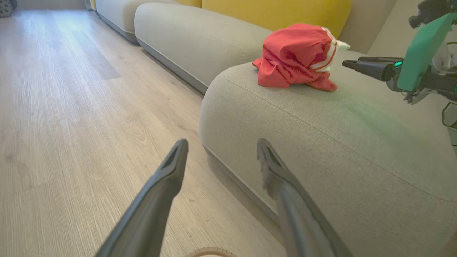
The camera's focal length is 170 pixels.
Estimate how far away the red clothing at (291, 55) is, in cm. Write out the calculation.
Actual size ~ 14.0 cm
Edges: (262, 53), (332, 58)
Apparent size = sqrt((332 - 262)**2 + (58 - 53)**2) = 70 px
Depth = focal length * actual size / apparent size = 170 * 14.0 / 70 = 34.0 cm
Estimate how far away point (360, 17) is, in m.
1.00
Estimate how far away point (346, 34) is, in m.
1.08
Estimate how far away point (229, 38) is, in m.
0.75
